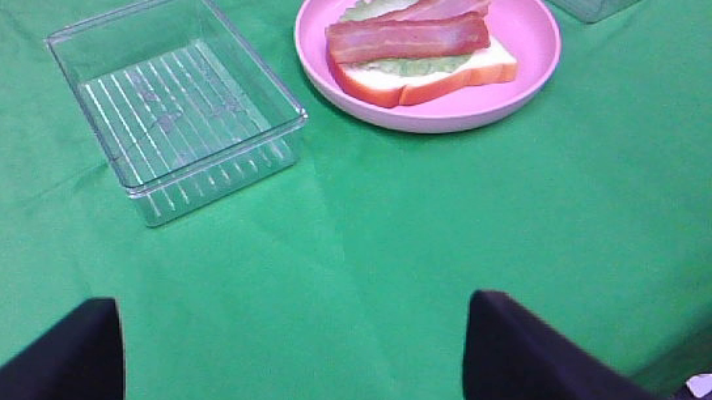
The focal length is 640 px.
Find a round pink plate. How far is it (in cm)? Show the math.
Position in the image: (521, 21)
Edge pixels: (296, 43), (560, 43)
Span in pixels = 560 - 296 = 264 px
Real span ≈ 20.8 cm
Distance = focal length · real span / span in pixels = 640 · 20.8 / 264 = 50.4 cm
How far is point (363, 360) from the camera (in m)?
0.375
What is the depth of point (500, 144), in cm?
48.0
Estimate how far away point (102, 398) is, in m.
0.108
